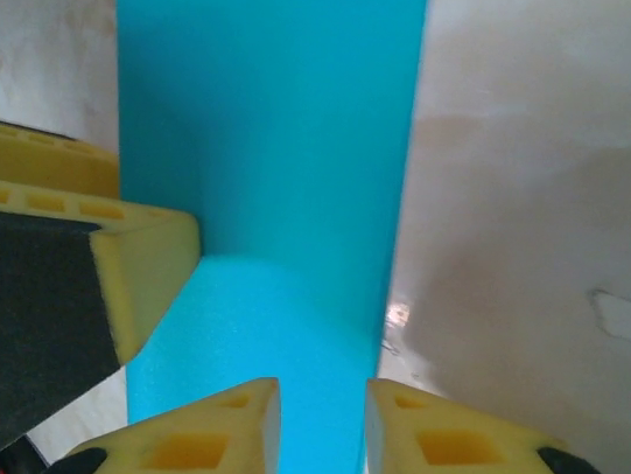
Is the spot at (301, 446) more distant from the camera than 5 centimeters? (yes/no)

yes

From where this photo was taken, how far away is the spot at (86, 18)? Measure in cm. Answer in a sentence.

The estimated depth of the spot at (86, 18) from the camera is 17.2 centimeters.

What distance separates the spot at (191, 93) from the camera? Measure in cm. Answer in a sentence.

Seen from the camera, the spot at (191, 93) lies at a depth of 12.7 centimeters.

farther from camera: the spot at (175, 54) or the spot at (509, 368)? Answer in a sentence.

Of the spot at (175, 54) and the spot at (509, 368), the more distant from the viewpoint is the spot at (175, 54).

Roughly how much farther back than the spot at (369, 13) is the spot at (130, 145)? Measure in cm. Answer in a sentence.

Compared with the spot at (369, 13), the spot at (130, 145) is farther from the lens by 5.1 centimeters.

